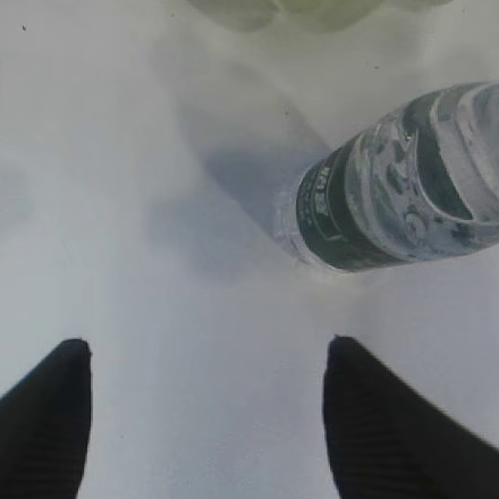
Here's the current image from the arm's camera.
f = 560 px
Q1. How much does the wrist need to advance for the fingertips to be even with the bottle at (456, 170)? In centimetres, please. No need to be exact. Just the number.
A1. 7

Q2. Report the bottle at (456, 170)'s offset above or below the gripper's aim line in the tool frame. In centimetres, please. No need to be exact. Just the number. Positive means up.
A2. 3

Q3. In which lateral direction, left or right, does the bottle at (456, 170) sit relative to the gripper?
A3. right

